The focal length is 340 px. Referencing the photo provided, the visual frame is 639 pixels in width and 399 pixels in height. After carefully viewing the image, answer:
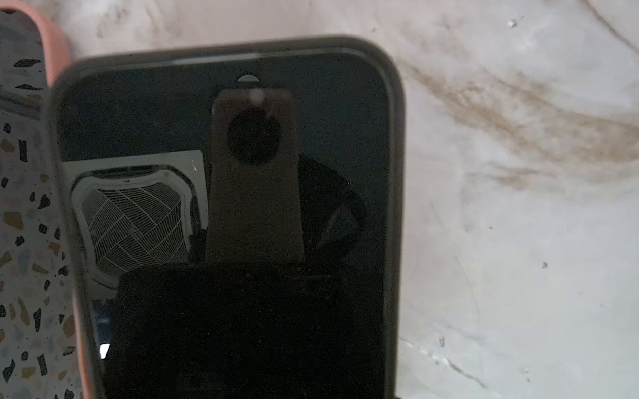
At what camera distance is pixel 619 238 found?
0.115m

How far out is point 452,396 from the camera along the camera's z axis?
109 mm

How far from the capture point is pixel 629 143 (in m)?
0.115

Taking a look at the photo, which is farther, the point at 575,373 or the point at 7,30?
the point at 575,373

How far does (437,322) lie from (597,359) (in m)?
0.045

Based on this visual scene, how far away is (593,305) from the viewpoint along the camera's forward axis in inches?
4.49

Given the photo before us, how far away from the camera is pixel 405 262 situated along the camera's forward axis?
108mm

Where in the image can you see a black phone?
[234,246]

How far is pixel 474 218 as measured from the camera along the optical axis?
0.363 feet

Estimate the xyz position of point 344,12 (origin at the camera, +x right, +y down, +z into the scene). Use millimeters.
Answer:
(6, -50, 107)

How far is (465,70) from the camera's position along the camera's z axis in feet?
0.364

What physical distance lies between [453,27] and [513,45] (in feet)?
0.056

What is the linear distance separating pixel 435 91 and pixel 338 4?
0.120ft

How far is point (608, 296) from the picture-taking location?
11.4cm

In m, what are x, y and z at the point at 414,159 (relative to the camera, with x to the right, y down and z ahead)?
(0.026, -0.010, 0.109)

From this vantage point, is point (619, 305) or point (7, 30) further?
point (619, 305)

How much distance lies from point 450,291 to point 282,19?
90mm
